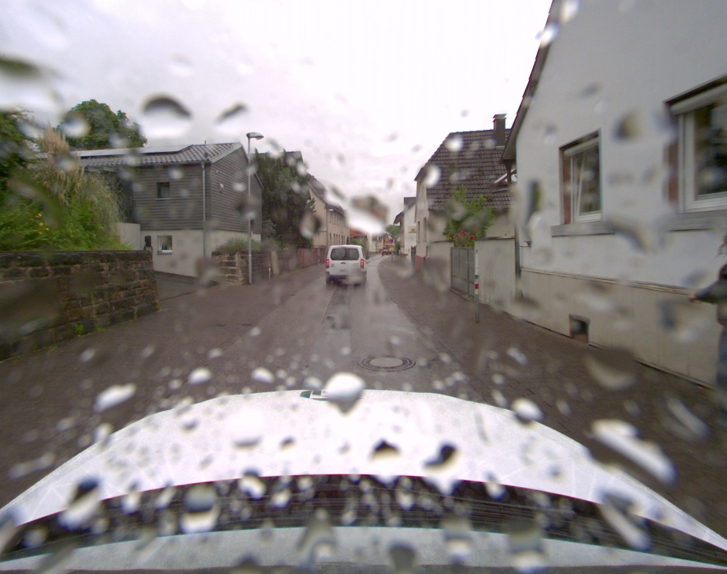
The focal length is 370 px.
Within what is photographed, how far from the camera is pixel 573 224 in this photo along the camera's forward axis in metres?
6.05

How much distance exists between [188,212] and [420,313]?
11.3 m

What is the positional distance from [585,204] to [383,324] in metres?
4.17

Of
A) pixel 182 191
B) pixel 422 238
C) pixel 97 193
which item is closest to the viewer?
pixel 97 193

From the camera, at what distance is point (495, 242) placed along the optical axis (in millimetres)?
9527

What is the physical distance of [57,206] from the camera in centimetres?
716

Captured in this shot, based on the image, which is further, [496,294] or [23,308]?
[496,294]

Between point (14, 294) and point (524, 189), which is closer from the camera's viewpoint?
point (14, 294)

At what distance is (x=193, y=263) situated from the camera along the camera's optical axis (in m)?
15.3

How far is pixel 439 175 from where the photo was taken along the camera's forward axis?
20.8 m

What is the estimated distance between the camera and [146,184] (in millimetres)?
14640

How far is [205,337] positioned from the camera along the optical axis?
641 cm

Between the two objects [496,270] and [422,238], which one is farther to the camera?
[422,238]

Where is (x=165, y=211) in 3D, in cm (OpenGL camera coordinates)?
(-858, 322, -1501)

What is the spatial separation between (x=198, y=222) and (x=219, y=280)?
8.68 ft

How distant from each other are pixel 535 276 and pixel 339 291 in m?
9.96

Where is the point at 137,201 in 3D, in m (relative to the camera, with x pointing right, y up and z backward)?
(-9.88, 3.64, -14.95)

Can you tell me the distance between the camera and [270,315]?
867 cm

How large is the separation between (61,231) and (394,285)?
478 inches

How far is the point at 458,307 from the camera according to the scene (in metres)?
10.0

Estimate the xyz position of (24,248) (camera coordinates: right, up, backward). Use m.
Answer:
(-5.69, 0.61, -5.62)

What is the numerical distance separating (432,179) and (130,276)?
661 inches

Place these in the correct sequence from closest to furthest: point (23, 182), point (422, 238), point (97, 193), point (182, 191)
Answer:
point (23, 182), point (97, 193), point (182, 191), point (422, 238)
